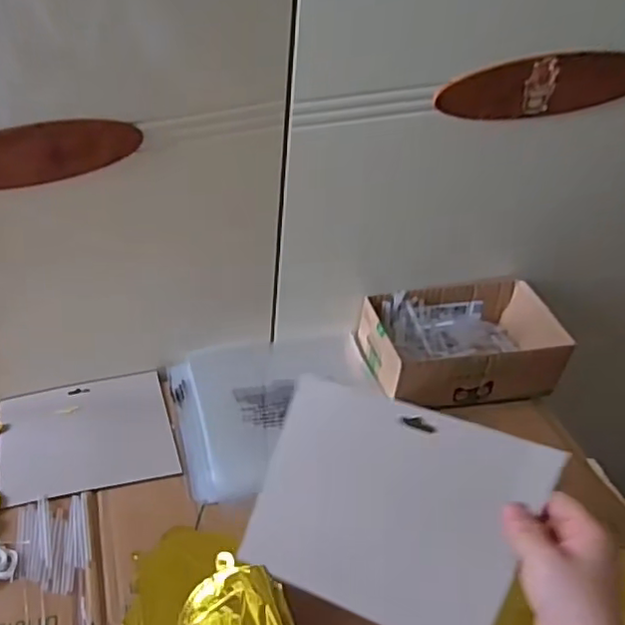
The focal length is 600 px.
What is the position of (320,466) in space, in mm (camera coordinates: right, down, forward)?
(5, 128, 494)

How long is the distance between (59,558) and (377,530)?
0.296m

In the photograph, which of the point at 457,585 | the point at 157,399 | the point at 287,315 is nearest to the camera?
the point at 457,585

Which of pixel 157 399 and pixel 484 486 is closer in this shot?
pixel 484 486

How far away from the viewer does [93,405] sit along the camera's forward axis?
670 millimetres

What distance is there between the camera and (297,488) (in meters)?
0.492

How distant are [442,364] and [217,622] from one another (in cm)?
35.5

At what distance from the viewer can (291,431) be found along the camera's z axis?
49.9 centimetres

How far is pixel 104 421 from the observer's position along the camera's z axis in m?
0.653

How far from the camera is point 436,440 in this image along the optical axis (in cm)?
47.8

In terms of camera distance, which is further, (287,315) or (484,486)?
(287,315)

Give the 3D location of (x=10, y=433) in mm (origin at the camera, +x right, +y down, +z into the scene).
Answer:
(-345, 133, 625)

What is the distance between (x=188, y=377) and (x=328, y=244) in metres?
0.219

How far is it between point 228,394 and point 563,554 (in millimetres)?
385

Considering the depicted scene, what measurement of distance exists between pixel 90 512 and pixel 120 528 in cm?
3.9

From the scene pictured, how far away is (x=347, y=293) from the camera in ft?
2.533

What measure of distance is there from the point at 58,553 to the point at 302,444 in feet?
0.852

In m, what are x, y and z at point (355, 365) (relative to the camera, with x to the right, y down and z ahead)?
(0.046, 0.073, 0.781)

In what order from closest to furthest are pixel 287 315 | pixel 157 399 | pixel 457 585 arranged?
pixel 457 585 → pixel 157 399 → pixel 287 315

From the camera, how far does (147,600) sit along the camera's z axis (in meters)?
0.480

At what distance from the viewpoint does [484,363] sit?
69.0 cm

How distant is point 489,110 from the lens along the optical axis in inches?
26.36
